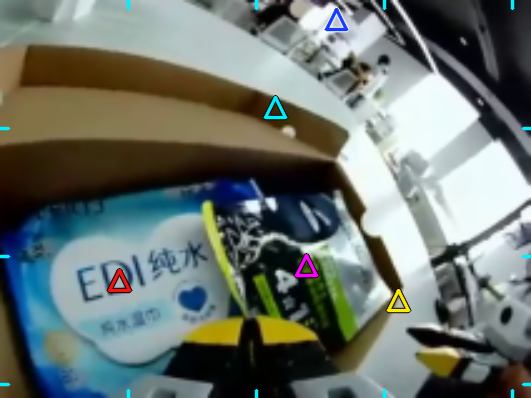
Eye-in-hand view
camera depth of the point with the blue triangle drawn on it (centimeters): 295
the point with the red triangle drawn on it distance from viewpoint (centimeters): 10
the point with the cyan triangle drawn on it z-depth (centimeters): 30
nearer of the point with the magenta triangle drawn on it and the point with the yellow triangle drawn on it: point with the magenta triangle drawn on it
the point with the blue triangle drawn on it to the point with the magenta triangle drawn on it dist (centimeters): 418
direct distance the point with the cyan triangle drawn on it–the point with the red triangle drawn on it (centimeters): 27
